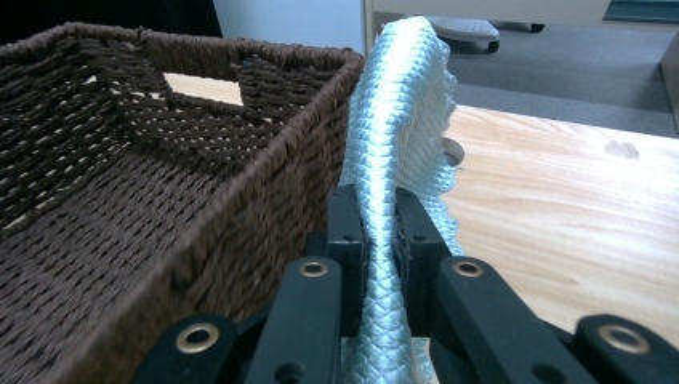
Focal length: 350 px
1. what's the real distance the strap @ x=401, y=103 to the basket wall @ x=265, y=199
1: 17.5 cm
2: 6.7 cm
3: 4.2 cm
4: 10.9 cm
2
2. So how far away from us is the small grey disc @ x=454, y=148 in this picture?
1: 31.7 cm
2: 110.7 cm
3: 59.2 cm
1
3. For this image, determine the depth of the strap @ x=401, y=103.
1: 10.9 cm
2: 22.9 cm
1
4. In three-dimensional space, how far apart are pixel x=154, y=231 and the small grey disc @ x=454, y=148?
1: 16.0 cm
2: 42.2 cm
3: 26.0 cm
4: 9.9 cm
3
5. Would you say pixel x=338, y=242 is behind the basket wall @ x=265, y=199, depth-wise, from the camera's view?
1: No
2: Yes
1
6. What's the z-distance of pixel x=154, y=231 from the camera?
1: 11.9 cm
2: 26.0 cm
2
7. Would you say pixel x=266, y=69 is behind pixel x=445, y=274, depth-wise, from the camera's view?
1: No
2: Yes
2
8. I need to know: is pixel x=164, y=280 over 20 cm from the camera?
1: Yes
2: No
2
